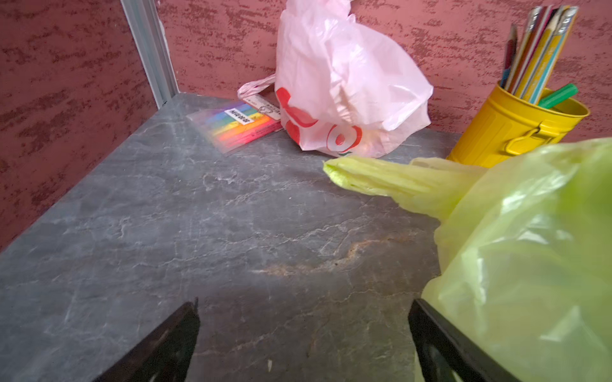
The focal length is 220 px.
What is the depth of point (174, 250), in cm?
19.7
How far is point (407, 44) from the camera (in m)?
0.350
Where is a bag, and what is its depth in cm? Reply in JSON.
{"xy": [353, 89], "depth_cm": 14.3}
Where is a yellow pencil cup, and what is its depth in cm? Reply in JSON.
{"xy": [511, 126], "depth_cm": 24.8}
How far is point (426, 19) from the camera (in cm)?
32.6
